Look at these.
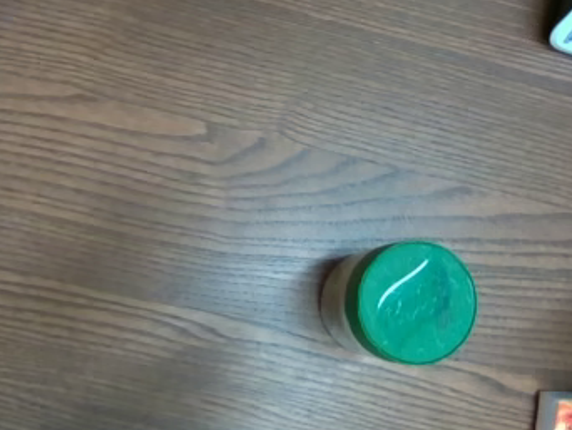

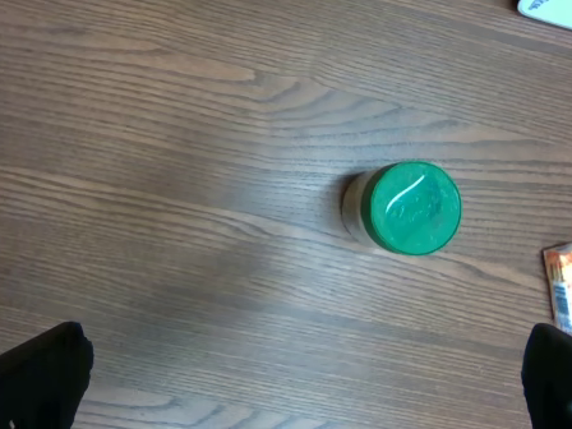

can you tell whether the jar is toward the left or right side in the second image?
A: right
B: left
A

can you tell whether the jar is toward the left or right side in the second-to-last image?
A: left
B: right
B

